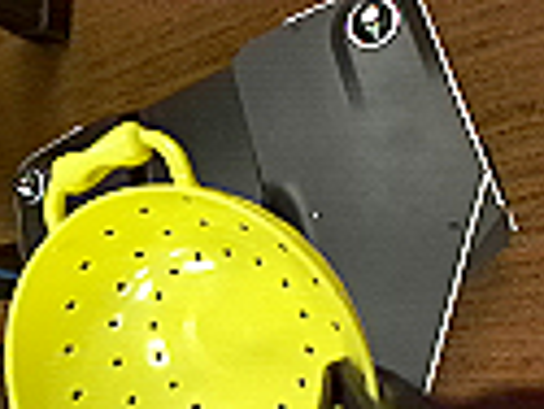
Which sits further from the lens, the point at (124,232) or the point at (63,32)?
That's the point at (63,32).
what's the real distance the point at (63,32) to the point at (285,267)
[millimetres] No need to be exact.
~921 mm
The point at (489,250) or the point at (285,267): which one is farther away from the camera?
The point at (489,250), it's more distant.
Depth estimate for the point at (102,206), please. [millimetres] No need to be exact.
It's about 130 mm away.
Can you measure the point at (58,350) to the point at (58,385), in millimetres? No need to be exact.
My estimate is 12 mm.
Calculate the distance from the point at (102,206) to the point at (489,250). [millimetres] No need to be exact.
The distance is about 383 mm.
